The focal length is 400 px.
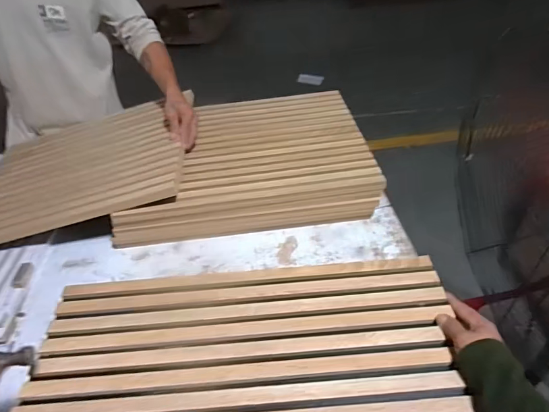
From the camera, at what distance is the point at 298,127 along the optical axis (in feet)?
3.321

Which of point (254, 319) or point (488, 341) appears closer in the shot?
point (488, 341)

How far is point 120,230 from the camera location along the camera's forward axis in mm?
860

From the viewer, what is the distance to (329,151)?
3.014ft

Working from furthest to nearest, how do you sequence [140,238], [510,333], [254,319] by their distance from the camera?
[510,333], [140,238], [254,319]

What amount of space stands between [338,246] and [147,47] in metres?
0.701

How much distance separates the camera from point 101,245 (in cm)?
91.3

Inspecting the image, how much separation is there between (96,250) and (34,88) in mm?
540

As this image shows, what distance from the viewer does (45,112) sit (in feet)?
3.763

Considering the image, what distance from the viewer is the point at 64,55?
3.540ft

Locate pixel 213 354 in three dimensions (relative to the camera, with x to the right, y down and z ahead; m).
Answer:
(-0.082, 0.199, 0.536)

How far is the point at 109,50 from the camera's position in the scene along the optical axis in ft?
3.669

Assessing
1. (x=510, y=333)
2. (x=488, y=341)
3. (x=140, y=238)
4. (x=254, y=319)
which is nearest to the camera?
(x=488, y=341)

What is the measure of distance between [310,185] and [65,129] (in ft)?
2.611

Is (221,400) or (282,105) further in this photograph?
(282,105)

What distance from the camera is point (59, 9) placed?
1.012 metres

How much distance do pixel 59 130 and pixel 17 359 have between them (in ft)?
2.855

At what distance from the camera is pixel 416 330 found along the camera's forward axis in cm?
54.2

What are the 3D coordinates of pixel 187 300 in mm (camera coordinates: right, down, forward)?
(-131, 143, 608)

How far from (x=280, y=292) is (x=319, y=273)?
0.068m

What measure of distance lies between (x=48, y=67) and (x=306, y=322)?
99.3 centimetres

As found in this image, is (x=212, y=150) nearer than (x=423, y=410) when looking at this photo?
No

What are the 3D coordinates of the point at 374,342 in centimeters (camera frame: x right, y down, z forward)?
(13.3, 18.2, 53.3)
